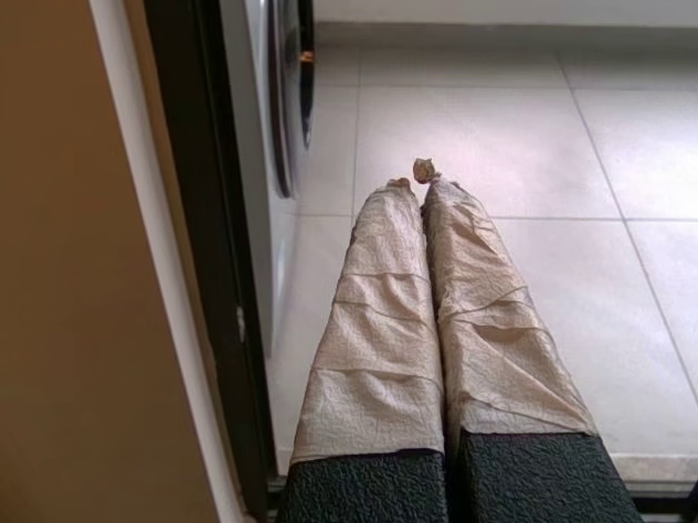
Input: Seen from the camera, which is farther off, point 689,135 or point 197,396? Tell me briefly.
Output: My answer is point 689,135.
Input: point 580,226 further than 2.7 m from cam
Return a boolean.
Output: False
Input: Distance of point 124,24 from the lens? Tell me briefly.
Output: It's 0.47 m away.
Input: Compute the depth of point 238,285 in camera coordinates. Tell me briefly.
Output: The camera is 0.68 m from point 238,285.
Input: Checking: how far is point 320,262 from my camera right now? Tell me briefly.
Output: Roughly 1.44 m from the viewpoint.
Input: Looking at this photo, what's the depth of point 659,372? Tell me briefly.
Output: 1.24 m, roughly.
